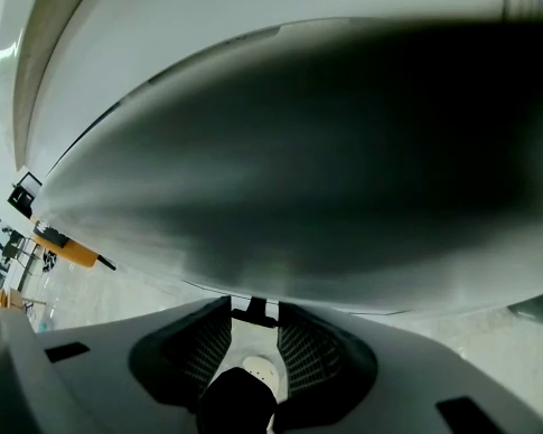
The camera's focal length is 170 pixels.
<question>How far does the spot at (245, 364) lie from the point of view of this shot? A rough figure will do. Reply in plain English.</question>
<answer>Its depth is about 458 millimetres.</answer>
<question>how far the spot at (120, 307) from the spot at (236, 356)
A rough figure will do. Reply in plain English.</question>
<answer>They're about 768 millimetres apart.</answer>
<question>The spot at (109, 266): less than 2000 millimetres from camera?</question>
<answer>Yes</answer>
